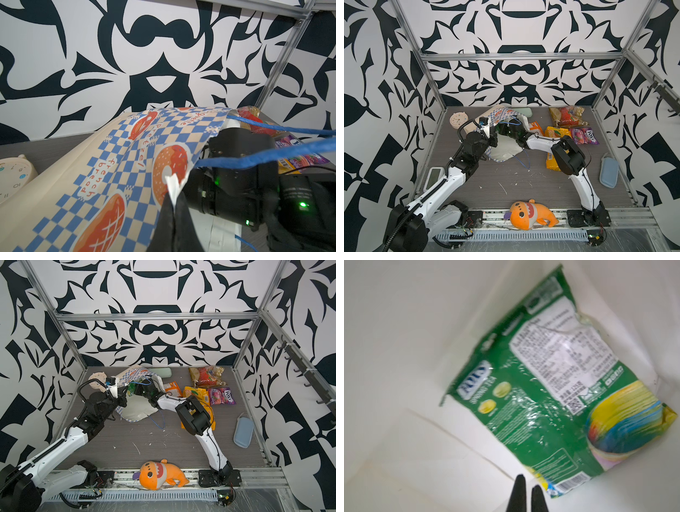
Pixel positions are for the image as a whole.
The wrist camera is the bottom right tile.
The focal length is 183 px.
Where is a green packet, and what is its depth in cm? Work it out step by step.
Position in the image: (540, 399)
Edges: (498, 323), (610, 467)
Span in the image = √((610 - 498)² + (467 - 323)²) = 182 px
Physical span ≈ 14.3 cm
Depth = focal length × physical span / span in the image = 183 × 14.3 / 182 = 14.4 cm
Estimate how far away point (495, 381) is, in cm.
14.6
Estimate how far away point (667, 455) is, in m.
0.14
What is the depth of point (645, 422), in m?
0.14
